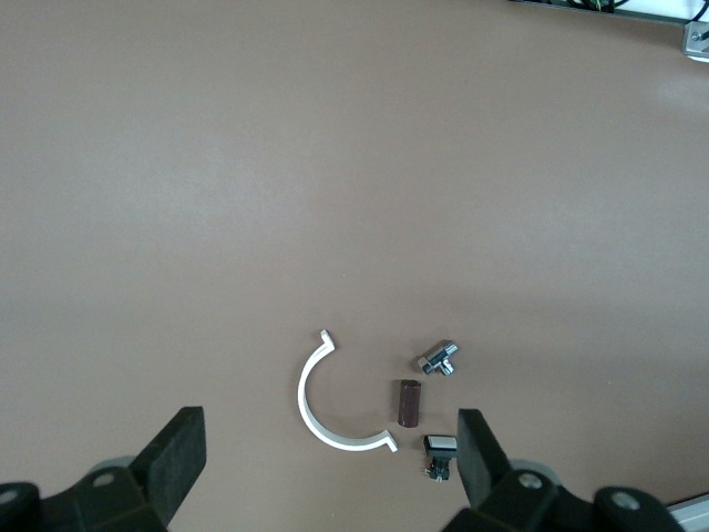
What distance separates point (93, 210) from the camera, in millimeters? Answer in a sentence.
The distance between the lens and point (93, 210) is 593 millimeters.
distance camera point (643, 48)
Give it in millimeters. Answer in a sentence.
The z-distance from the camera to point (643, 48) is 603 millimeters.
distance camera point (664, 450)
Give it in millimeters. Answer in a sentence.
The camera's distance to point (664, 450) comes out to 648 millimeters.
